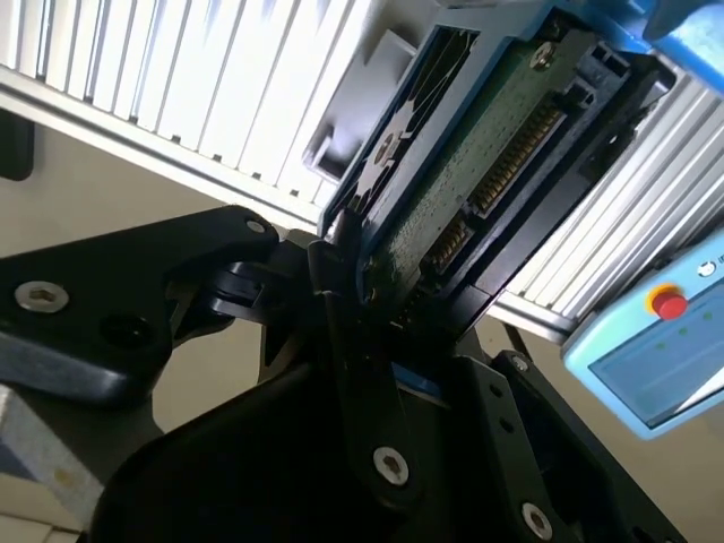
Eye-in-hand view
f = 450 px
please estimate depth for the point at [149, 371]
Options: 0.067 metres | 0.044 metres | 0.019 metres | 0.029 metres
0.067 metres
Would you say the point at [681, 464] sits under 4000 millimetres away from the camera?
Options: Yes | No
Yes
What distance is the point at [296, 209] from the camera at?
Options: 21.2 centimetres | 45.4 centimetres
45.4 centimetres
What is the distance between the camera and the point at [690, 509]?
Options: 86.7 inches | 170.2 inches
86.7 inches
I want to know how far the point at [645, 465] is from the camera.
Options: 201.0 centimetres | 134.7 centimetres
201.0 centimetres
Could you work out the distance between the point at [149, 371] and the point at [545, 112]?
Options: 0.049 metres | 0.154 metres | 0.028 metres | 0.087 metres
0.087 metres
